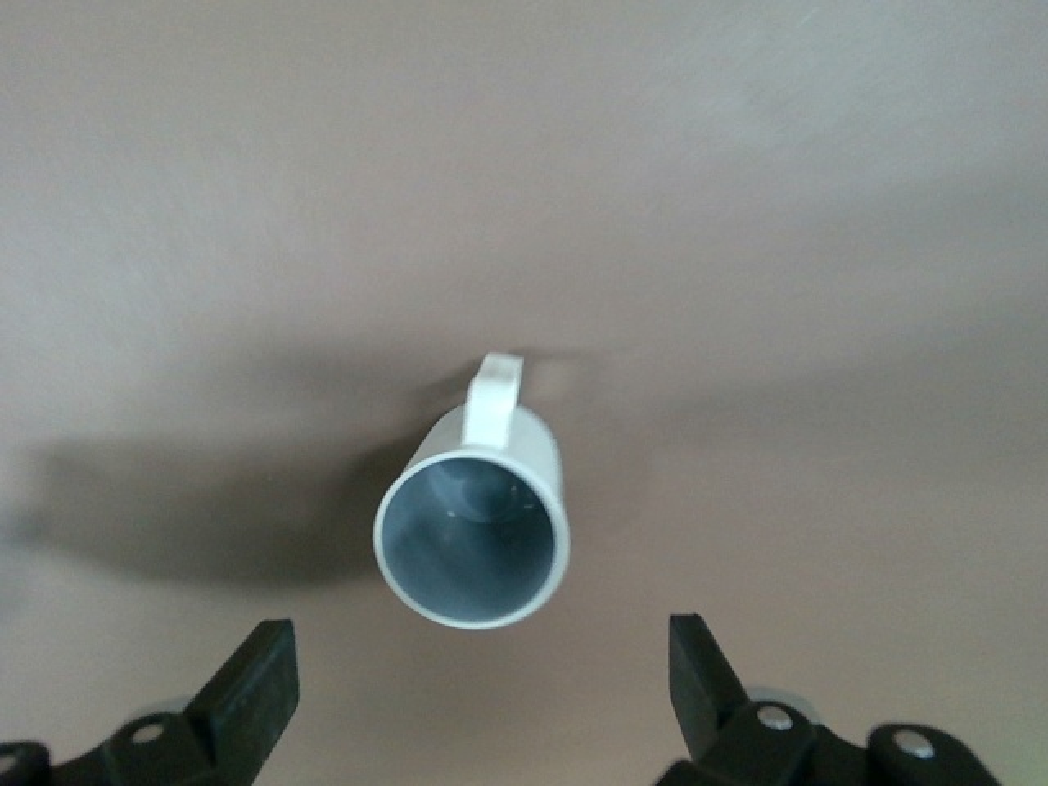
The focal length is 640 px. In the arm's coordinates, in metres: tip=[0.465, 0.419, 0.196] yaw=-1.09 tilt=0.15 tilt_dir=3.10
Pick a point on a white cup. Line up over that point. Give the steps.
White cup: pixel (470, 523)
Where the gripper would land: (529, 427)
Error right in the image ≈ -0.031 m
Error up in the image ≈ -0.049 m
Image right, in the arm's axes = (cos(yaw), sin(yaw)) = (cos(-1.09), sin(-1.09)) = (0.462, -0.887)
Image up, in the arm's axes = (-sin(yaw), cos(yaw)) = (0.887, 0.462)
Move = error right × image right + error up × image up = -0.031 × (0.462, -0.887) + (-0.049) × (0.887, 0.462) = (-0.058, 0.005) m
New position = tip + move = (0.465, 0.419) + (-0.058, 0.005) = (0.407, 0.424) m
Length of the move = √((-0.058)² + 0.005²) = 0.058 m
Lined up already (within 0.02 m)? 0.058 ≥ 0.02, so no
